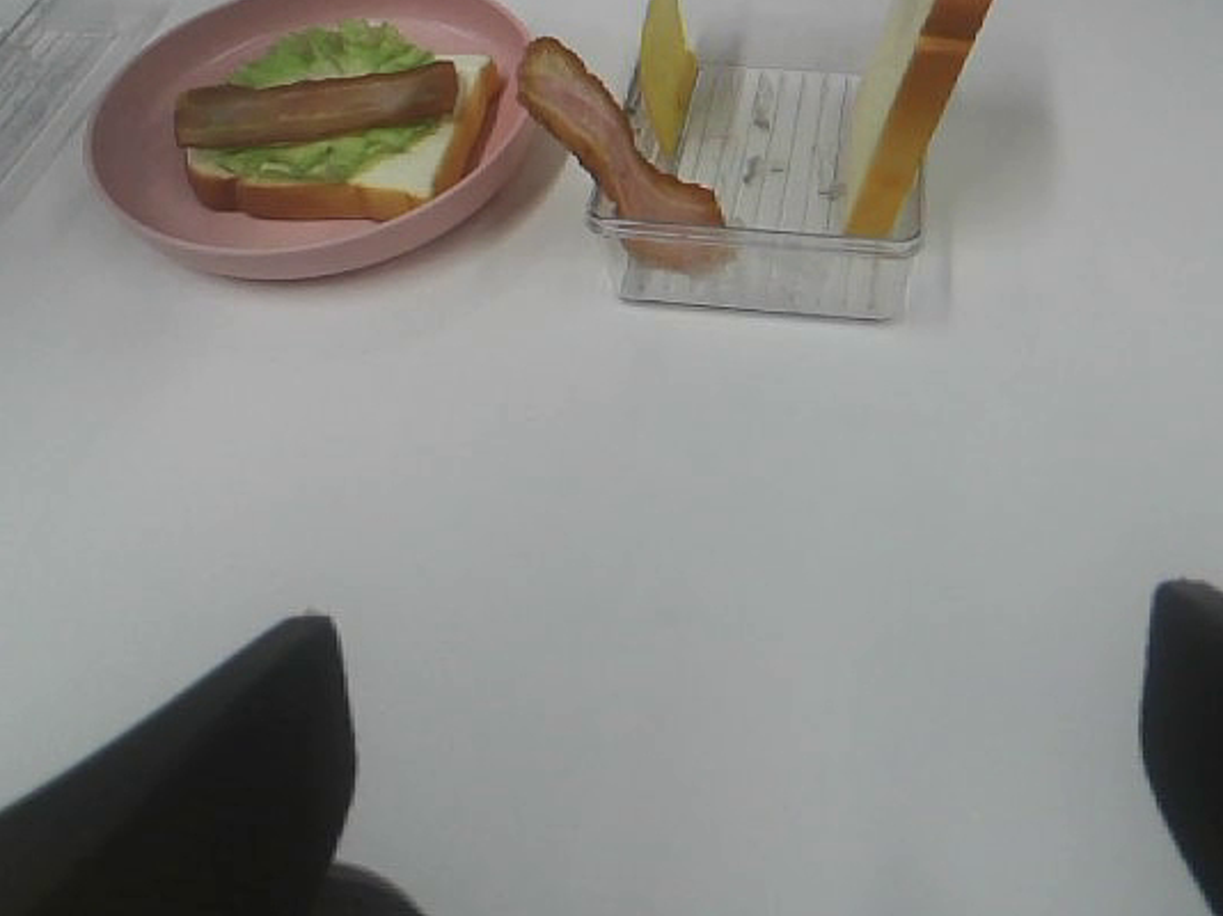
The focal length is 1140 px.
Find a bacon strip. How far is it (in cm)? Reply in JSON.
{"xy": [328, 106], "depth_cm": 51.3}
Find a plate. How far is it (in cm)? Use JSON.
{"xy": [136, 163], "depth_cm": 52.7}
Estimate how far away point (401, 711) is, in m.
0.369
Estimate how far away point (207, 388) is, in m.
0.458
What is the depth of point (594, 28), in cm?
61.1
